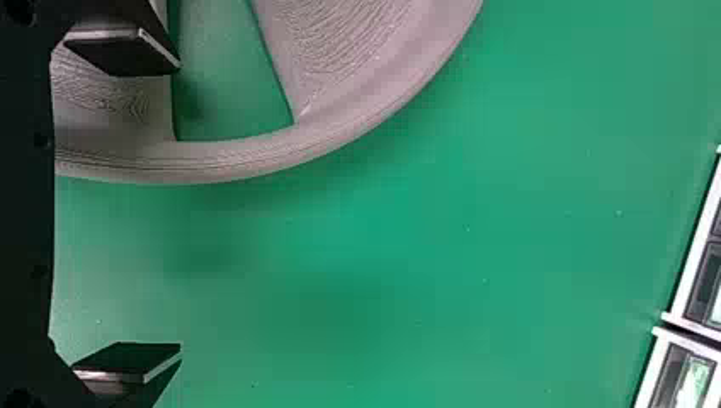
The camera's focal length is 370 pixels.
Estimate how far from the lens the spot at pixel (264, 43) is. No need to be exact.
19 cm
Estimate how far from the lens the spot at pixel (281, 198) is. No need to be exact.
22 cm
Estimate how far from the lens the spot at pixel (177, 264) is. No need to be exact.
20 cm
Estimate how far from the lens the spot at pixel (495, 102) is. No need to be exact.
25 cm
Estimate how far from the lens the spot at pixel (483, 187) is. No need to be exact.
26 cm
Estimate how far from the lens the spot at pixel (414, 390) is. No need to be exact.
26 cm
